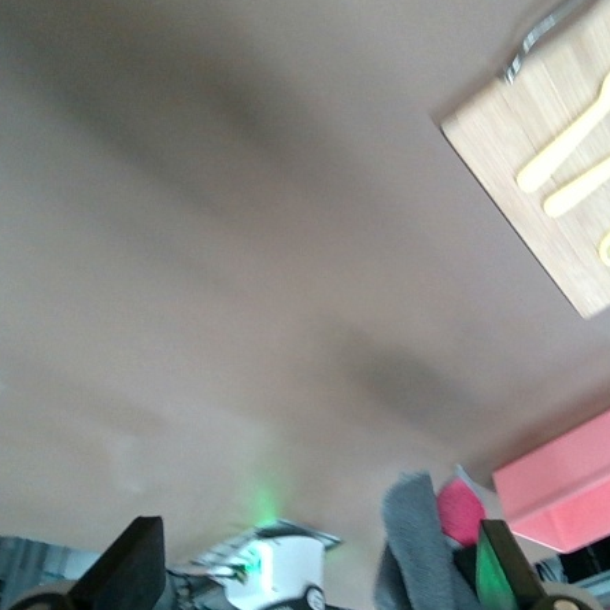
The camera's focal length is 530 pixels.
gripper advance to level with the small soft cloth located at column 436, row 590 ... 17.8 cm
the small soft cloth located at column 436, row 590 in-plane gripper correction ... 6.3 cm to the right, then 12.9 cm down
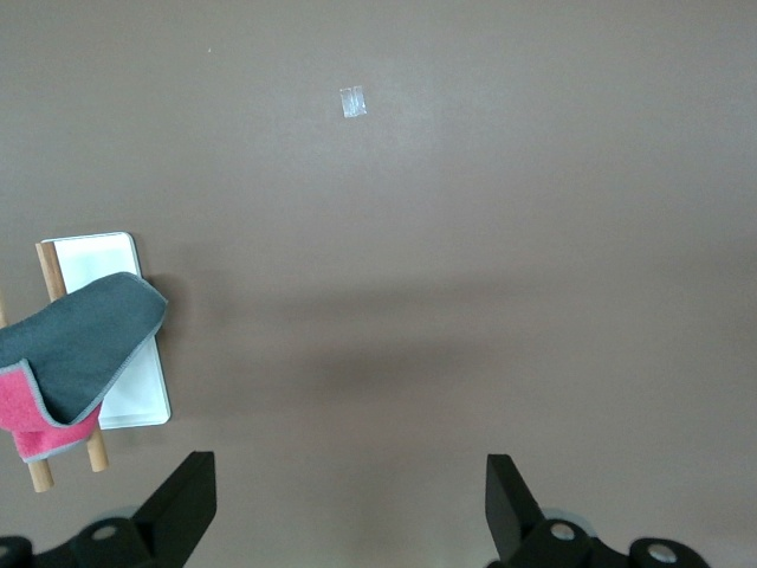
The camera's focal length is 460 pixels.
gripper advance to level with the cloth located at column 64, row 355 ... 27.1 cm
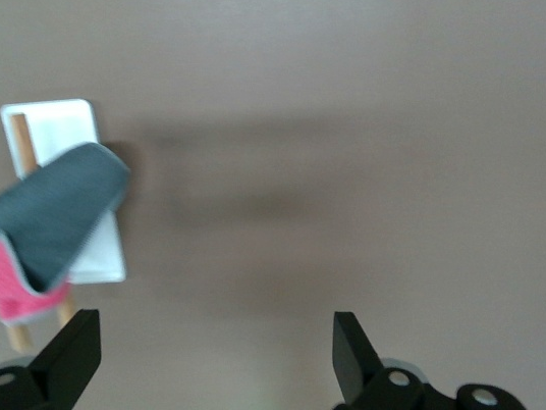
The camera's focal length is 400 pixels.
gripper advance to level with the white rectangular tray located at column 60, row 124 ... 31.1 cm
